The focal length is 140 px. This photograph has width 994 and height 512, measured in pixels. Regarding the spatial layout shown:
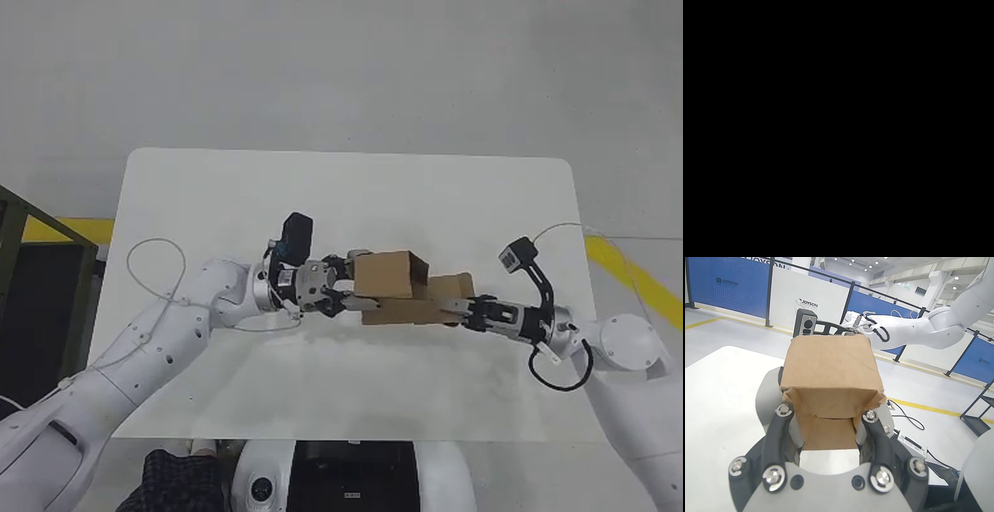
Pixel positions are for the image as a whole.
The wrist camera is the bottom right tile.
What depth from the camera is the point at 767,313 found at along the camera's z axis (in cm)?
256.4

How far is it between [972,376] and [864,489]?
16.197 ft

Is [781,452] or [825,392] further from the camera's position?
[825,392]

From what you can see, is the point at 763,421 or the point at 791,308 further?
the point at 791,308

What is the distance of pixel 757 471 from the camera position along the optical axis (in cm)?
6.8

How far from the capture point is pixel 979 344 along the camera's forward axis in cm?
319.9

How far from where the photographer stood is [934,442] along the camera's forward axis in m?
1.42

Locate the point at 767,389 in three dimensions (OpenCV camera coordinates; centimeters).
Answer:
(-4.9, 0.3, 9.4)

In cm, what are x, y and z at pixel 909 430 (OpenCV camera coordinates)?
(69.3, 45.8, 146.0)

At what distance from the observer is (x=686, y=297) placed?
2207 millimetres

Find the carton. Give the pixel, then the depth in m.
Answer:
(829,369), 0.103 m

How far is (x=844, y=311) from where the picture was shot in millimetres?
2632

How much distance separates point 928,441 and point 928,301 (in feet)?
14.24

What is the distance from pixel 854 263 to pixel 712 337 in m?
5.95

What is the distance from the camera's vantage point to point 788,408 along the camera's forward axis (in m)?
0.09

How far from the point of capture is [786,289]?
2.38 meters

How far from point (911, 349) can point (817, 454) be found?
3.51 meters

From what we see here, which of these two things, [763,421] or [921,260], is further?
[921,260]
